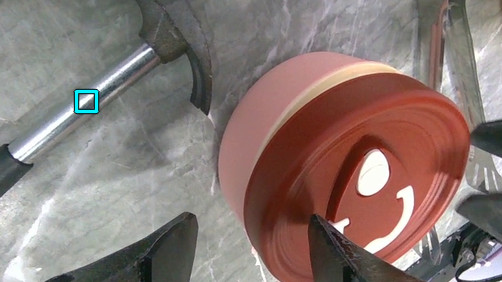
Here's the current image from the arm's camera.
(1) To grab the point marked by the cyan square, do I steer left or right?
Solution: left
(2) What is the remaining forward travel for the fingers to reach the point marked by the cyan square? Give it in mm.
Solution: approximately 22 mm
